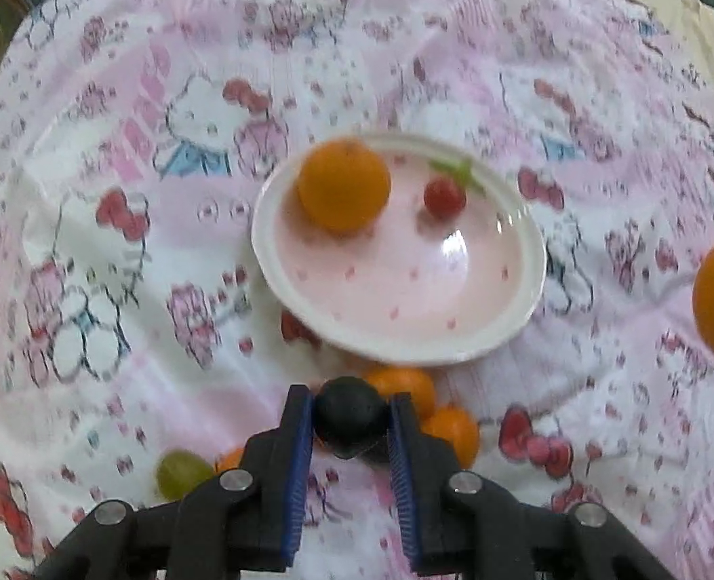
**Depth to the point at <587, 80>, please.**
~0.421 meters

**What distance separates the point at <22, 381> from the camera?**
~0.195 meters

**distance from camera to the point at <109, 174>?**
~0.258 meters

